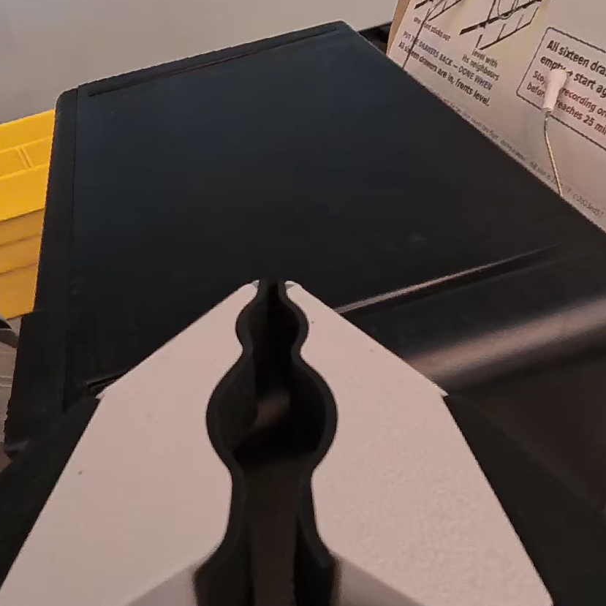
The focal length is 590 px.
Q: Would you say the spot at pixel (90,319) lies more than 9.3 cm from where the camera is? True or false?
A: True.
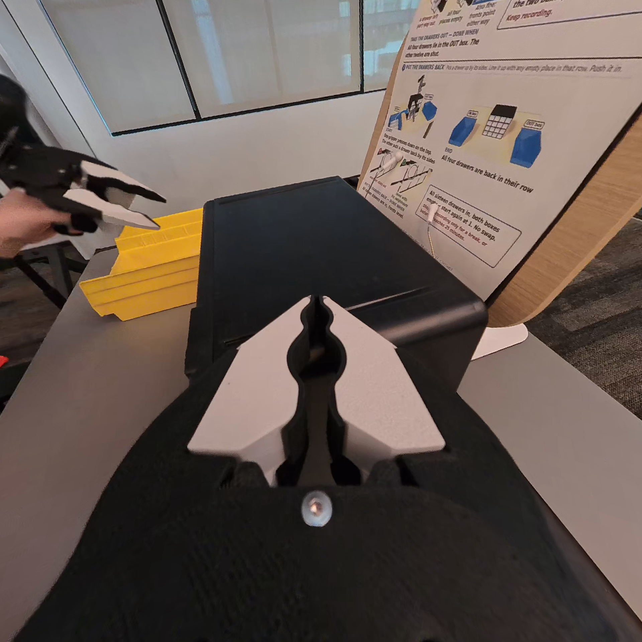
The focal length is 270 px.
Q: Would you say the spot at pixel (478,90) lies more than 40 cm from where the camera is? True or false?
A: False.
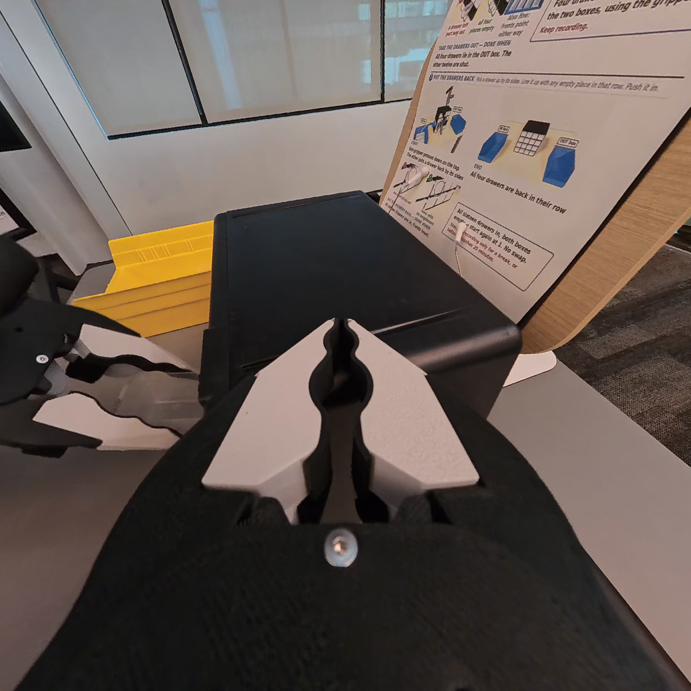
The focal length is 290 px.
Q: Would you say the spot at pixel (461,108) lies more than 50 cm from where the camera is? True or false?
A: False.
